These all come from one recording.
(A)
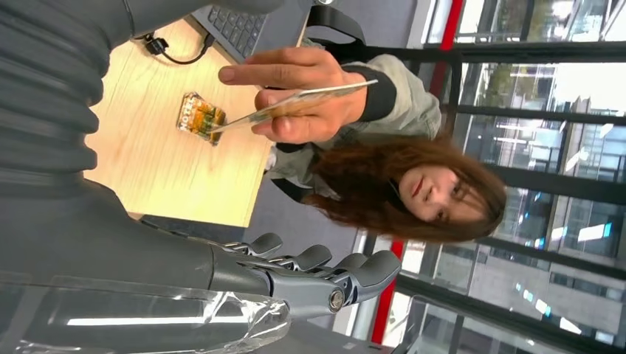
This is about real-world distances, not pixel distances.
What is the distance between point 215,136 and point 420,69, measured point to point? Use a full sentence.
The segment joining point 215,136 and point 420,69 has a length of 90.1cm.
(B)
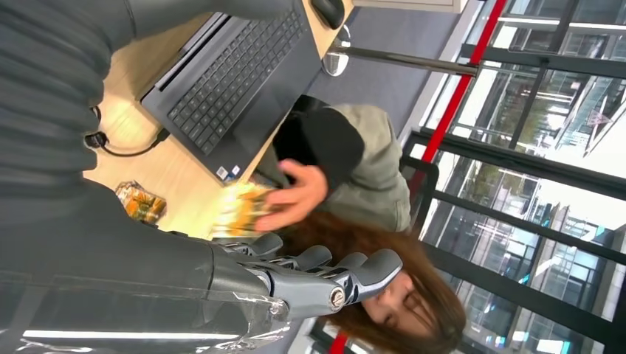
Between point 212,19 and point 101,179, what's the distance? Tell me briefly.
Measured point to point, point 212,19 and point 101,179 are 28.2cm apart.
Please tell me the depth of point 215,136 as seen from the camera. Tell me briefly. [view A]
Point 215,136 lies at roughly 54.3cm from the camera.
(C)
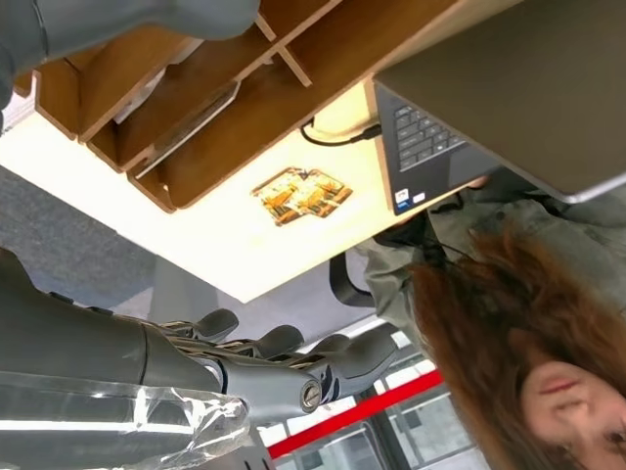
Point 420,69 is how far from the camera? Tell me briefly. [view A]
Looking through the camera, point 420,69 is about 116.0cm away.
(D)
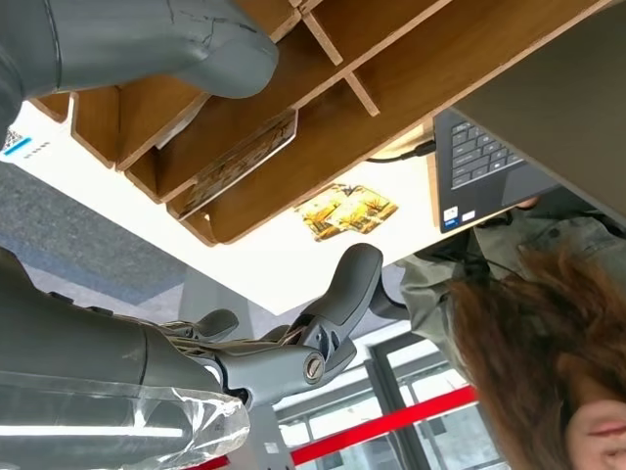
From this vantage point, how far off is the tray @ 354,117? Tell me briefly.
The photo places the tray @ 354,117 at a depth of 18.7cm.
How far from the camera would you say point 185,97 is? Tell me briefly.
From the lens, point 185,97 is about 17.6cm away.
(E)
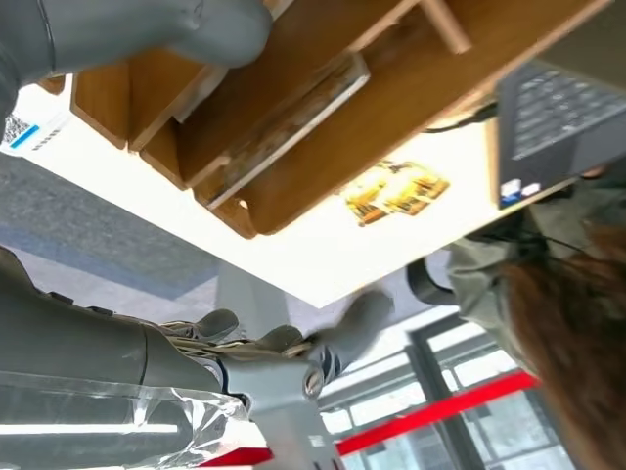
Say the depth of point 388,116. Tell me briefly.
In camera coordinates, point 388,116 has a depth of 14.6cm.
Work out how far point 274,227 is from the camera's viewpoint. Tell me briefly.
Measured from the camera, point 274,227 is 16.5cm away.
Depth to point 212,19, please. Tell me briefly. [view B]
The z-distance from the camera to point 212,19 is 47.9cm.
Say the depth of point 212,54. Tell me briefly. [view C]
Looking through the camera, point 212,54 is about 20.5cm away.
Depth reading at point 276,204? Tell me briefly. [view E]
Point 276,204 appears at a camera distance of 16.6cm.
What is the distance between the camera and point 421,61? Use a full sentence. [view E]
From where the picture was taken, point 421,61 is about 14.4cm away.
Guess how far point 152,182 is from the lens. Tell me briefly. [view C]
The z-distance from the camera to point 152,182 is 22.8cm.
